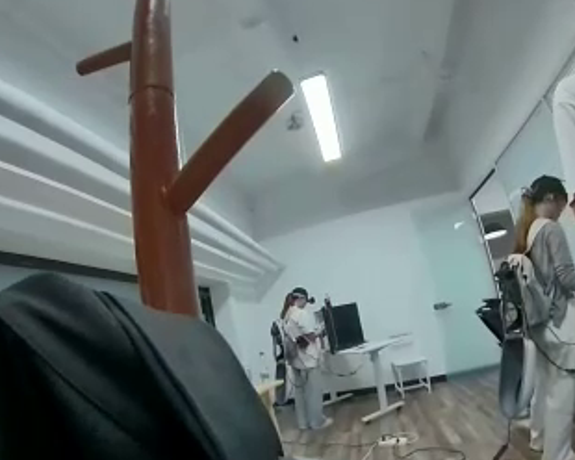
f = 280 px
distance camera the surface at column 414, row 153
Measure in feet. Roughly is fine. 14
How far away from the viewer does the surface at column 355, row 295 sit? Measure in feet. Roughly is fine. 13
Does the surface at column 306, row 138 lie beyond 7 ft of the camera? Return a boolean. True
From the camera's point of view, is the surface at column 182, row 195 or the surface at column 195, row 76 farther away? surface at column 195, row 76
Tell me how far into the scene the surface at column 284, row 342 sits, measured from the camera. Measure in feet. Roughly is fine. 10
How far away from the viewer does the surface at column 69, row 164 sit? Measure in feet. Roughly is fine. 4
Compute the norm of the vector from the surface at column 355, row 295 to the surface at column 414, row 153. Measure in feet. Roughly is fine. 8
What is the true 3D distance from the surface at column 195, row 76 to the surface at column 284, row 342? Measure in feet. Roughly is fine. 9
